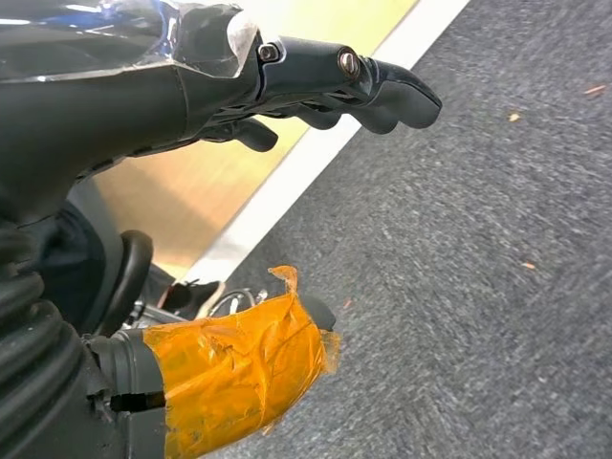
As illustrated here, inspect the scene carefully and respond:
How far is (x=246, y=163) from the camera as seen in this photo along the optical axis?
83.8cm

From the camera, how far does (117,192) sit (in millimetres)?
834

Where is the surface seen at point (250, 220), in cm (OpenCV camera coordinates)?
(-11.7, -1.9, 87.8)

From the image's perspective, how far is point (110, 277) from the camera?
2.166 ft

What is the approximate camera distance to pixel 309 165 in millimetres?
808

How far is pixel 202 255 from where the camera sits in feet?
3.128

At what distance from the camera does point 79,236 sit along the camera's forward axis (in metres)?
0.639

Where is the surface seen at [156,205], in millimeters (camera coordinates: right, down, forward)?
(-307, -50, 861)

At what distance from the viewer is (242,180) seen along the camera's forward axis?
0.858 m

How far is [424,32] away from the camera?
68.2cm

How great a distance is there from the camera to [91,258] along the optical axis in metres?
0.640
